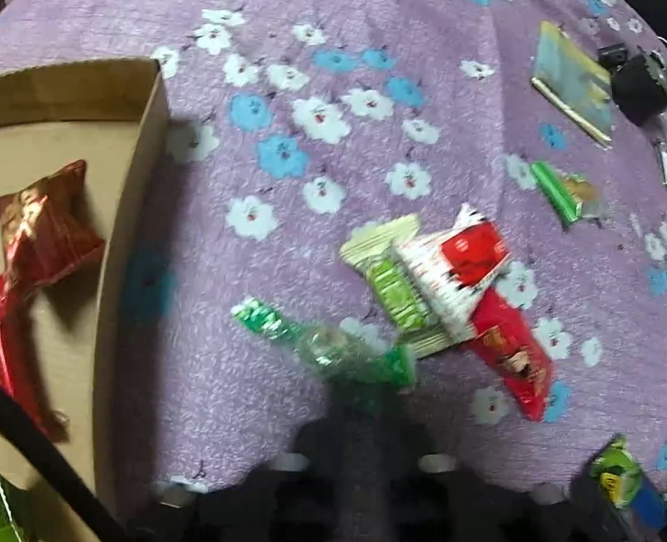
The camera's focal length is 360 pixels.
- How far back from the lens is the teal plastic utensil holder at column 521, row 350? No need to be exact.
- I'd need a view that shows the teal plastic utensil holder, and this one doesn't.
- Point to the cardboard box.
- column 132, row 197
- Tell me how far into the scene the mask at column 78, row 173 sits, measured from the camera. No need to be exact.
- I'd need a view that shows the mask, and this one doesn't.
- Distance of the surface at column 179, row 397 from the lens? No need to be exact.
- About 0.12 m.
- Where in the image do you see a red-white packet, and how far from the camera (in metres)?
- column 451, row 267, 0.12 m
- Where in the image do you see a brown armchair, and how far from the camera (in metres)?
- I don't see the brown armchair anywhere in the frame.
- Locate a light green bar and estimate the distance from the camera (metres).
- column 397, row 285, 0.13 m
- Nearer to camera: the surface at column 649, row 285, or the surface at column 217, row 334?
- The surface at column 217, row 334.
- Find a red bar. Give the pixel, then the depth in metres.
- column 512, row 357, 0.13 m
